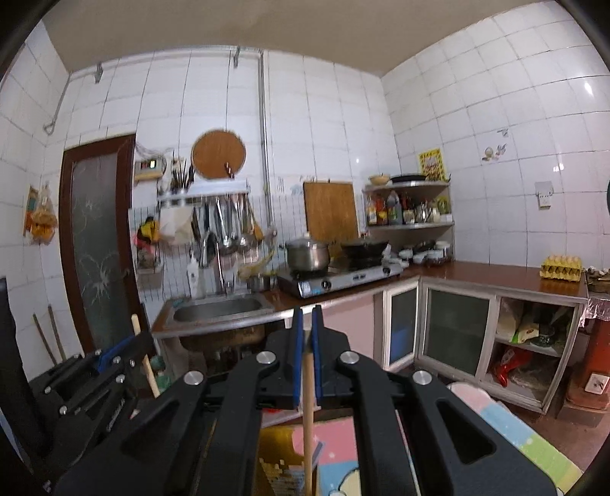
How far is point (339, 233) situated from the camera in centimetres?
179.2

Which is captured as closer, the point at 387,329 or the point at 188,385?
the point at 188,385

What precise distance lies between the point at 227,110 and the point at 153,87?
25.91 inches

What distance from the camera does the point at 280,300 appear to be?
3.884ft

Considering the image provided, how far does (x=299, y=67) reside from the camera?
64.15 inches

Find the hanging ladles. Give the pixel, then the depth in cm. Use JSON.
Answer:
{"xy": [228, 225], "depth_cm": 139.1}

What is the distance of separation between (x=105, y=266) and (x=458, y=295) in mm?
2225

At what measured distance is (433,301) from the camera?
4.348 ft

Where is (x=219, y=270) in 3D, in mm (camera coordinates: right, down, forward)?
(-528, 123, 1360)

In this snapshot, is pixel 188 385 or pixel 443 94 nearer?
pixel 188 385

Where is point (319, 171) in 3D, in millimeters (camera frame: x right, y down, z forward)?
(103, -606, 1736)

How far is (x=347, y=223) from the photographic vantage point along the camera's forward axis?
5.980ft

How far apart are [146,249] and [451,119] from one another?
95.28 inches

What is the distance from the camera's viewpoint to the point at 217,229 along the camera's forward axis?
1.351 meters

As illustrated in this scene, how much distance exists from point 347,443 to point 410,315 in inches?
50.45

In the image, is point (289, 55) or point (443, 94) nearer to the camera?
point (443, 94)

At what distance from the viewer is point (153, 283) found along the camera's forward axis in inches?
50.14

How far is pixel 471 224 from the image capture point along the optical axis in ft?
4.972
